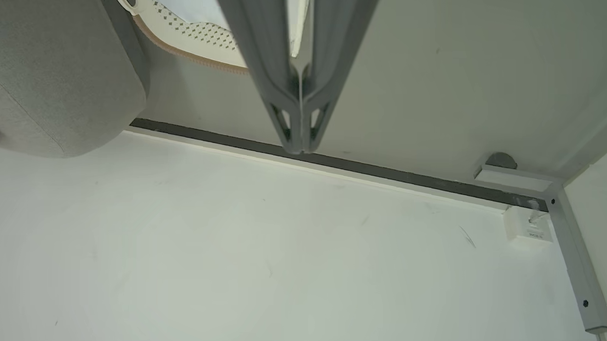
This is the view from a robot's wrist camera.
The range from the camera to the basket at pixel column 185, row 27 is 51.4 centimeters.
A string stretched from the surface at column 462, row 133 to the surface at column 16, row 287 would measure 111.5 centimeters.
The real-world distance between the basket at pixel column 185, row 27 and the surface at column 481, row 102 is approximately 63.8 centimeters.
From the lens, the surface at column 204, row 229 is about 69.1 centimeters away.
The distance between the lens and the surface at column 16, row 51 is 38.6 centimeters.
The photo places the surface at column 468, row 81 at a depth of 54.8 centimeters.
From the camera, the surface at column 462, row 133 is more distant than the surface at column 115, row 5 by 11.8 centimeters.
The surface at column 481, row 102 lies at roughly 57.5 centimeters from the camera.
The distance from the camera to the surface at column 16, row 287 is 59.4 centimeters.
